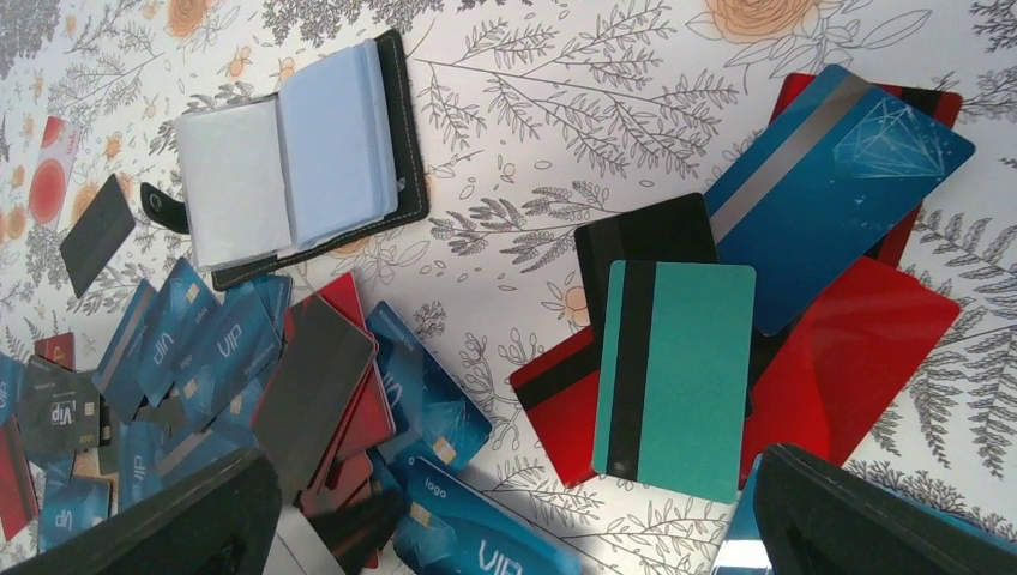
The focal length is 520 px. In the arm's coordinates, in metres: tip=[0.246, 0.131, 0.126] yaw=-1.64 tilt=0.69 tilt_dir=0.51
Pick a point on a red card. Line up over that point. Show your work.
Red card: at (866, 334)
Where the gripper would land: (648, 411)
Gap right in the image ≈ 0.072 m
Gap up in the image ≈ 0.027 m
Image right, in the arm's axes = (cos(yaw), sin(yaw)) = (cos(-1.64), sin(-1.64)) = (-0.069, -0.998)
Image up, in the arm's axes = (-sin(yaw), cos(yaw)) = (0.998, -0.069)
Move = gap right * image right + gap up * image up = 0.072 * (-0.069, -0.998) + 0.027 * (0.998, -0.069) = (0.022, -0.074) m
Target = tip + move = (0.246, 0.131) + (0.022, -0.074) = (0.268, 0.057) m
Distance to move = sqrt(0.022^2 + (-0.074)^2) = 0.077 m
Lined up to begin with (within 0.02 m)? 0.077 >= 0.02, so no
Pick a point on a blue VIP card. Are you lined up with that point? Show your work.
Blue VIP card: at (853, 156)
Where the gripper would land: (648, 411)
Gap right in the image ≈ 0.073 m
Gap up in the image ≈ 0.088 m
Image right, in the arm's axes = (cos(yaw), sin(yaw)) = (cos(-1.64), sin(-1.64)) = (-0.069, -0.998)
Image up, in the arm's axes = (-sin(yaw), cos(yaw)) = (0.998, -0.069)
Move = gap right * image right + gap up * image up = 0.073 * (-0.069, -0.998) + 0.088 * (0.998, -0.069) = (0.083, -0.079) m
Target = tip + move = (0.246, 0.131) + (0.083, -0.079) = (0.329, 0.052) m
Distance to move = sqrt(0.083^2 + (-0.079)^2) = 0.115 m
Lined up (within 0.02 m)? 0.115 >= 0.02, so no
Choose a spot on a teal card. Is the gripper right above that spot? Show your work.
Teal card: at (679, 304)
Where the gripper would land: (648, 411)
Gap right in the image ≈ 0.013 m
Gap up in the image ≈ 0.040 m
Image right, in the arm's axes = (cos(yaw), sin(yaw)) = (cos(-1.64), sin(-1.64)) = (-0.069, -0.998)
Image up, in the arm's axes = (-sin(yaw), cos(yaw)) = (0.998, -0.069)
Move = gap right * image right + gap up * image up = 0.013 * (-0.069, -0.998) + 0.040 * (0.998, -0.069) = (0.039, -0.016) m
Target = tip + move = (0.246, 0.131) + (0.039, -0.016) = (0.285, 0.115) m
Distance to move = sqrt(0.039^2 + (-0.016)^2) = 0.042 m
Lined up (within 0.02 m)? 0.042 >= 0.02, so no
